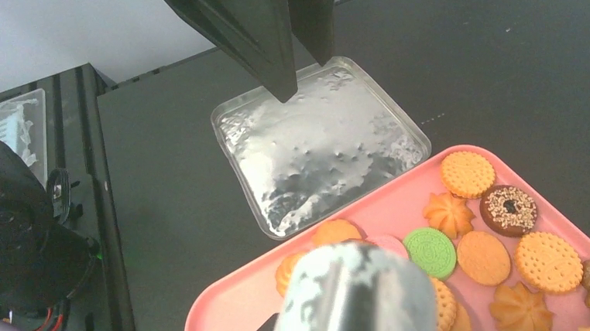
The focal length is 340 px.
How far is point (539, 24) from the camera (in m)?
0.453
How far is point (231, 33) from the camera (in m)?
0.160
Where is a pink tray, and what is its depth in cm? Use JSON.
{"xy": [240, 300], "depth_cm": 26.4}
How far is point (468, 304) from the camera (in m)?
0.251
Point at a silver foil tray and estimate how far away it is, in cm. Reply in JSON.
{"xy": [317, 148], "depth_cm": 35.1}
